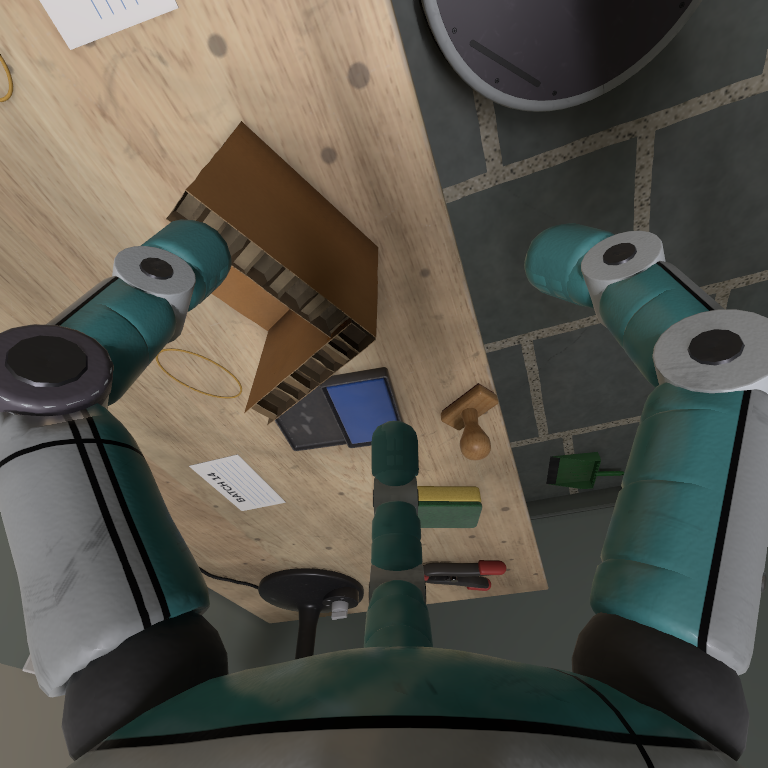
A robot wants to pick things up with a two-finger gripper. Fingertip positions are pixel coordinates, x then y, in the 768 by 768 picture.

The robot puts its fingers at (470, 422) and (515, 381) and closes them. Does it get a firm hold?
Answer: No

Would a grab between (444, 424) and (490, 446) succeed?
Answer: Yes

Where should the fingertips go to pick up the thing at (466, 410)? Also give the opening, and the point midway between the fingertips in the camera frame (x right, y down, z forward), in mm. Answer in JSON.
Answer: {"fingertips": [[454, 449], [496, 413]], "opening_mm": 70, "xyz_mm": [95, 51, 462]}

